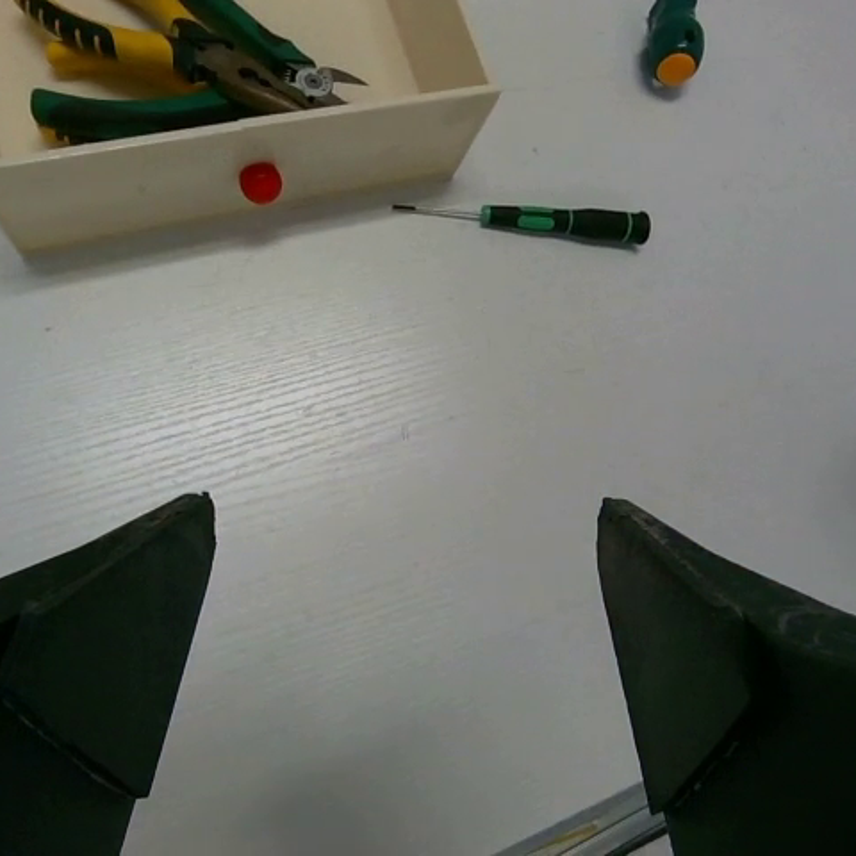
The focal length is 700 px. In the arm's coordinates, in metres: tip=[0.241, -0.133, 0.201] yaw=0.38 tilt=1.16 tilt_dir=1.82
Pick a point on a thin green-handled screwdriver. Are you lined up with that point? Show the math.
Thin green-handled screwdriver: pixel (585, 223)
Going straight down, the gripper lands at: (302, 568)
Offset right in the image ≈ 0.144 m
Offset up in the image ≈ 0.191 m
Image right, in the arm's axes = (cos(yaw), sin(yaw)) = (cos(0.38), sin(0.38)) = (0.929, 0.371)
Image up, in the arm's axes = (-sin(yaw), cos(yaw)) = (-0.371, 0.929)
Move = offset right × image right + offset up × image up = 0.144 × (0.929, 0.371) + 0.191 × (-0.371, 0.929) = (0.063, 0.231) m
Goal = tip + move = (0.241, -0.133) + (0.063, 0.231) = (0.304, 0.098) m
Distance to move = √(0.063² + 0.231²) = 0.239 m
Lined up (within 0.02 m)? 0.239 ≥ 0.02, so no
